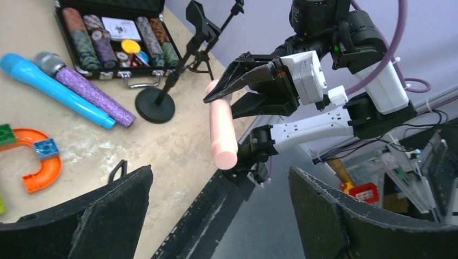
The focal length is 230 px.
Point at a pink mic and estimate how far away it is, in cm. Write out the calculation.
Location: (224, 147)
Opposite edges: (210, 134), (234, 131)
Size in the image = sqrt((234 - 210)^2 + (134 - 131)^2) = 24 px
Physical size: about 2.8 cm
Depth = focal length * physical size / size in the image = 230 * 2.8 / 24 = 26.8 cm
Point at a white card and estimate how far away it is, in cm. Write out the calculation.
Location: (121, 28)
Opposite edges: (105, 28), (138, 32)
Size in the image = sqrt((138 - 105)^2 + (32 - 28)^2) = 33 px
Physical size: about 8.9 cm
Depth = focal length * physical size / size in the image = 230 * 8.9 / 33 = 62.0 cm
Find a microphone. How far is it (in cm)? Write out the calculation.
Location: (48, 61)
Opposite edges: (79, 95), (90, 81)
Size in the image = sqrt((90 - 79)^2 + (95 - 81)^2) = 18 px
Physical size: about 3.8 cm
Depth = focal length * physical size / size in the image = 230 * 3.8 / 18 = 48.6 cm
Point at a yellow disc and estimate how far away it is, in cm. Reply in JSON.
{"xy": [130, 47], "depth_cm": 65.7}
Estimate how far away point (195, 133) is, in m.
0.683
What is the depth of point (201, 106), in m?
0.743
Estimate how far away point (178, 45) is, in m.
0.815
